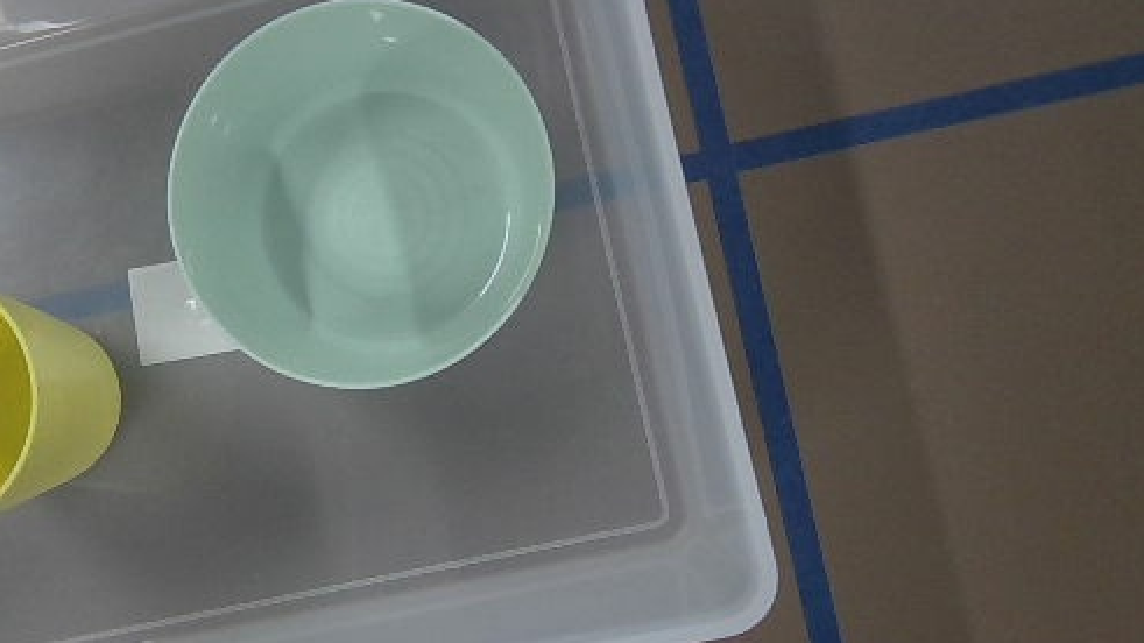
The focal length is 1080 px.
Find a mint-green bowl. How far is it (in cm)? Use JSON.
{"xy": [362, 168], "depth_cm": 37.6}
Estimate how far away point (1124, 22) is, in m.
0.354
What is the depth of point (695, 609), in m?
0.278
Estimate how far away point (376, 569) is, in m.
0.370
